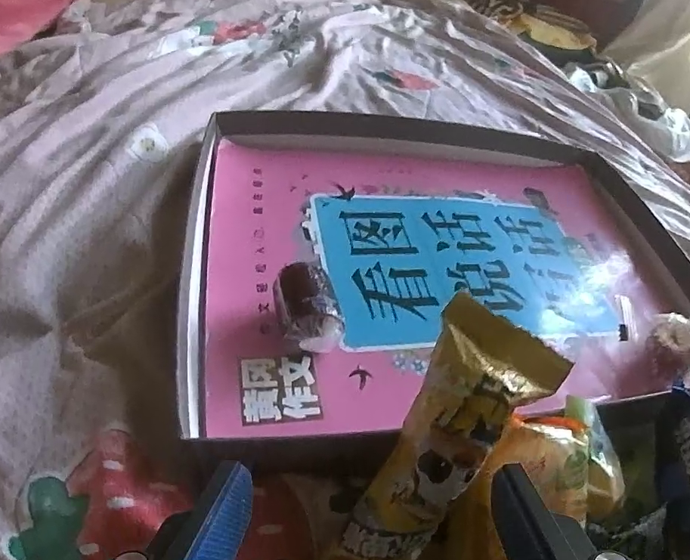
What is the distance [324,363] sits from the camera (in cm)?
19.2

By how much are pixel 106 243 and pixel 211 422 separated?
0.365ft

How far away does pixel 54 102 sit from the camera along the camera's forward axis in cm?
33.2

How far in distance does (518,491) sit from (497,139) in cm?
29.7

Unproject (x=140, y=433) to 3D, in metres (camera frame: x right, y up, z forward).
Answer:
(-0.074, -0.052, 0.148)

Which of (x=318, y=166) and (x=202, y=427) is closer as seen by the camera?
(x=202, y=427)

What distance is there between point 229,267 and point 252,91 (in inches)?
9.07

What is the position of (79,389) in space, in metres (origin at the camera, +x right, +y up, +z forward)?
(-0.108, -0.040, 0.164)

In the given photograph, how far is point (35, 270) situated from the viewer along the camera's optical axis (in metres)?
0.192

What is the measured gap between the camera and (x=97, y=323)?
0.186 metres

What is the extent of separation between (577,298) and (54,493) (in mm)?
271

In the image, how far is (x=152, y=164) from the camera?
26.2 cm

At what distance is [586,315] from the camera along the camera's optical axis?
238mm

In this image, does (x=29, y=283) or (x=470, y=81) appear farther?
(x=470, y=81)

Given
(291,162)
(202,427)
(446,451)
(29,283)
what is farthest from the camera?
(291,162)

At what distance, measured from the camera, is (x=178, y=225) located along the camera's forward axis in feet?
0.736

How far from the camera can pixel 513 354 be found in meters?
0.118

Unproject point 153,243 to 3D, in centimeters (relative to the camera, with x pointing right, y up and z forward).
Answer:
(-9.2, 2.0, 21.2)

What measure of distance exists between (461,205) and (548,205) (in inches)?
2.97

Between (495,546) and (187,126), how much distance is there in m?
0.307

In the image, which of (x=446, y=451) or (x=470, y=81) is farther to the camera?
(x=470, y=81)

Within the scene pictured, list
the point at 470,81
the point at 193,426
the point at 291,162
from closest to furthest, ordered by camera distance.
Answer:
1. the point at 193,426
2. the point at 291,162
3. the point at 470,81

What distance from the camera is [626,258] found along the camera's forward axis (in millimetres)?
284
